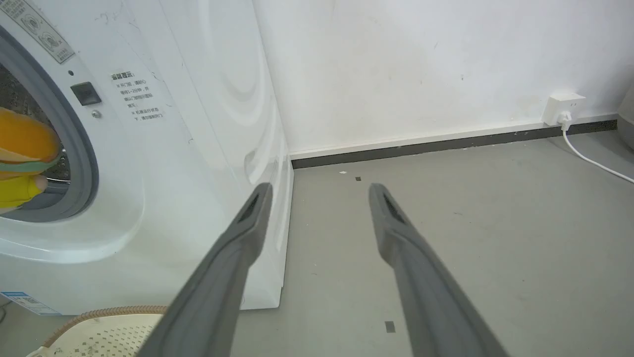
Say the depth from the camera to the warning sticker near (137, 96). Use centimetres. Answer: The camera is 22.7 cm from the warning sticker near (137, 96).
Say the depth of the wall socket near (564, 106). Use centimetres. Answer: The camera is 72.9 cm from the wall socket near (564, 106).
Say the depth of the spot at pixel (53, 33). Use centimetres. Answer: The camera is 20.9 cm from the spot at pixel (53, 33).
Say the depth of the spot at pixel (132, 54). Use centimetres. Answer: The camera is 20.4 cm from the spot at pixel (132, 54).
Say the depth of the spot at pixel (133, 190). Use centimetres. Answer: The camera is 32.4 cm from the spot at pixel (133, 190).
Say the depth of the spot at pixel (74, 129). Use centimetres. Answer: The camera is 26.9 cm from the spot at pixel (74, 129).
